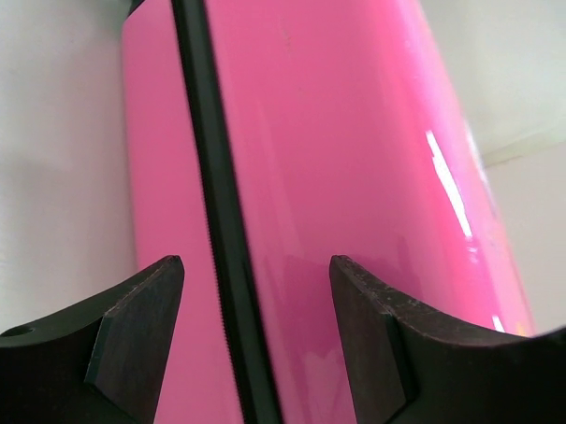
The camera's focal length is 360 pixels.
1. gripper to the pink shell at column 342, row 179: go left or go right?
Right, as far as I can tell.
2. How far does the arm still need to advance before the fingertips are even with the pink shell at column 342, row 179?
The pink shell at column 342, row 179 is 0.026 metres ahead.
